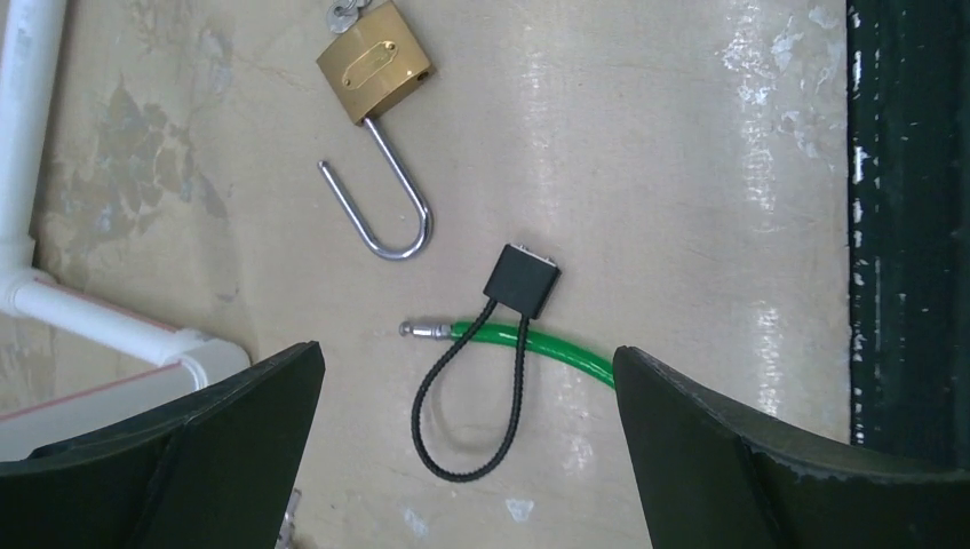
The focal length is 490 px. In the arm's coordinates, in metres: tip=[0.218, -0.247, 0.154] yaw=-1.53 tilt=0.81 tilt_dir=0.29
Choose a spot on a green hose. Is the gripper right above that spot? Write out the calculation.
Green hose: pixel (497, 334)
Going straight down, the gripper lands at: (531, 311)
Gap right in the image ≈ -0.022 m
Gap up in the image ≈ -0.016 m
Image right, in the arm's axes = (cos(yaw), sin(yaw)) = (cos(-1.53), sin(-1.53)) = (0.041, -0.999)
Image up, in the arm's axes = (-sin(yaw), cos(yaw)) = (0.999, 0.041)
Move = gap right × image right + gap up × image up = -0.022 × (0.041, -0.999) + (-0.016) × (0.999, 0.041) = (-0.017, 0.021) m
Goal = tip + move = (0.218, -0.247) + (-0.017, 0.021) = (0.201, -0.226) m
Distance to move = √((-0.017)² + 0.021²) = 0.027 m
Lined up (within 0.02 m)? 0.027 ≥ 0.02, so no
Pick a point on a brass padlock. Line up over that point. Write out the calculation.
Brass padlock: pixel (375, 63)
Going straight down, the gripper lands at: (531, 311)
Gap right in the image ≈ -0.089 m
Gap up in the image ≈ 0.136 m
Image right, in the arm's axes = (cos(yaw), sin(yaw)) = (cos(-1.53), sin(-1.53)) = (0.041, -0.999)
Image up, in the arm's axes = (-sin(yaw), cos(yaw)) = (0.999, 0.041)
Move = gap right × image right + gap up × image up = -0.089 × (0.041, -0.999) + 0.136 × (0.999, 0.041) = (0.132, 0.094) m
Goal = tip + move = (0.218, -0.247) + (0.132, 0.094) = (0.350, -0.153) m
Distance to move = √(0.132² + 0.094²) = 0.162 m
Lined up to begin with (within 0.02 m)? 0.162 ≥ 0.02, so no
